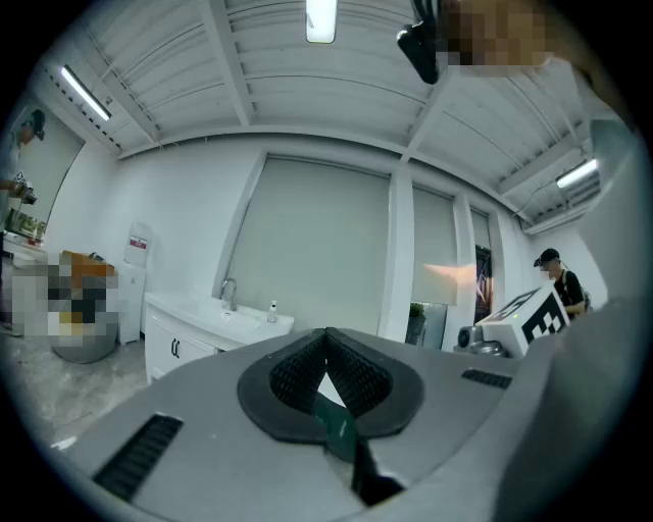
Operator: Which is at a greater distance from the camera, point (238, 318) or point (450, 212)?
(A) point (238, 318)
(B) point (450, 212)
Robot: (B)
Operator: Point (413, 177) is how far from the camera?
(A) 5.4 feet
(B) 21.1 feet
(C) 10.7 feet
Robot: (A)
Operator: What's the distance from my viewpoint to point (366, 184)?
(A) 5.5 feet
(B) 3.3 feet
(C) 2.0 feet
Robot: (A)
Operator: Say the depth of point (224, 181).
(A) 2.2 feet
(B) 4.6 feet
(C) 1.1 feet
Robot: (B)
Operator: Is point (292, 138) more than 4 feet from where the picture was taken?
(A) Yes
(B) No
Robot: (A)
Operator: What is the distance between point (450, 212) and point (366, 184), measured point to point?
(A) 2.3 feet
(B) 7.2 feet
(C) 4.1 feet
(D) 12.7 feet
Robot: (C)
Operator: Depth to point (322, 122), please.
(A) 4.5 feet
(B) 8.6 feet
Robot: (A)
